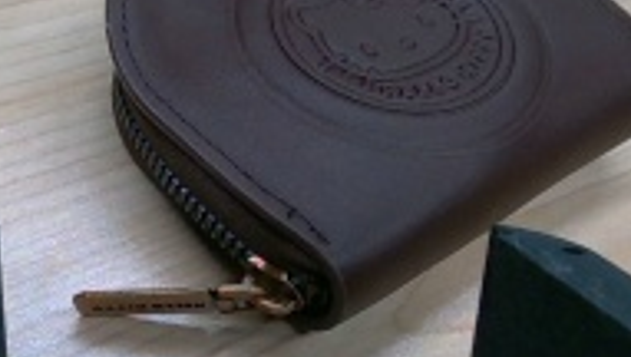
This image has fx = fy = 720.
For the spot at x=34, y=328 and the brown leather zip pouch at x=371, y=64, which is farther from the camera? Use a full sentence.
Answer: Of the spot at x=34, y=328 and the brown leather zip pouch at x=371, y=64, the camera is farther from the brown leather zip pouch at x=371, y=64.
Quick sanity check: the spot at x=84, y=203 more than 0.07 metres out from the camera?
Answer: yes
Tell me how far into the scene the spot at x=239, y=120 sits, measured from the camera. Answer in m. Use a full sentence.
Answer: The spot at x=239, y=120 is at a depth of 0.128 metres.
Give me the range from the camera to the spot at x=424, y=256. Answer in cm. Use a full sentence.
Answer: Relative to the camera, the spot at x=424, y=256 sits at a depth of 12.9 centimetres.
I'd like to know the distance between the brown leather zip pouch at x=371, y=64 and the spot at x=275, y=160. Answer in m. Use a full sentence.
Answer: The real-world distance between the brown leather zip pouch at x=371, y=64 and the spot at x=275, y=160 is approximately 0.031 metres.
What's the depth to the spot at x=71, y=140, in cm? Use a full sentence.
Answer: The spot at x=71, y=140 appears at a camera distance of 14.5 centimetres.
